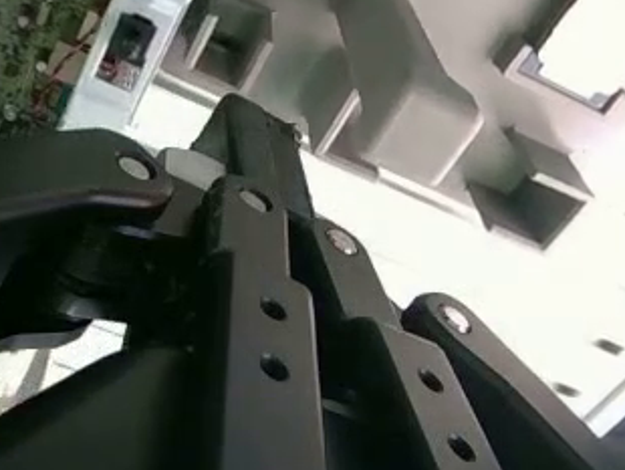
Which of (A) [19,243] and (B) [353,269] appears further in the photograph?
(B) [353,269]

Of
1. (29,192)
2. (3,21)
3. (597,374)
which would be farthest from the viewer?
(597,374)

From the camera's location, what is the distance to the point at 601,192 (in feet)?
1.43

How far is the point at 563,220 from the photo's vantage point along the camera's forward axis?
388 millimetres

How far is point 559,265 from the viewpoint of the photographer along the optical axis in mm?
461

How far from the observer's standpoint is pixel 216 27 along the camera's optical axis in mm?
344

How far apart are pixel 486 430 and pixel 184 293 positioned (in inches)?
1.73

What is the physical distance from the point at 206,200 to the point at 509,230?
0.29m

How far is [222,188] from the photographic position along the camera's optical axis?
0.387 ft

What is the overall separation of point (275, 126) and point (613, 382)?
414 mm

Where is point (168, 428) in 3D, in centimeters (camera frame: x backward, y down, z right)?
(-8.0, 1.9, -1.5)

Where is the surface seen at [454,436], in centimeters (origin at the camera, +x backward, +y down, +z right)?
(-9.0, 2.2, 1.5)

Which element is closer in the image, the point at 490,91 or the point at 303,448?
the point at 303,448

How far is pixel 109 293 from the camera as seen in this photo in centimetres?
10.7

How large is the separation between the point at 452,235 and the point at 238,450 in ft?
1.25

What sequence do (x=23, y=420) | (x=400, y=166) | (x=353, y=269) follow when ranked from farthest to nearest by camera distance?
(x=400, y=166) → (x=353, y=269) → (x=23, y=420)

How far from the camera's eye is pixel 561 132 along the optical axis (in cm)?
40.3

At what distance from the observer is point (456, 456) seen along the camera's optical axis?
87 mm

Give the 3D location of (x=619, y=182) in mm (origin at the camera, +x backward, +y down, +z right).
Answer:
(-432, -28, 155)

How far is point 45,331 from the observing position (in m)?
0.10

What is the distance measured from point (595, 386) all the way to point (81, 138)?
1.529 feet
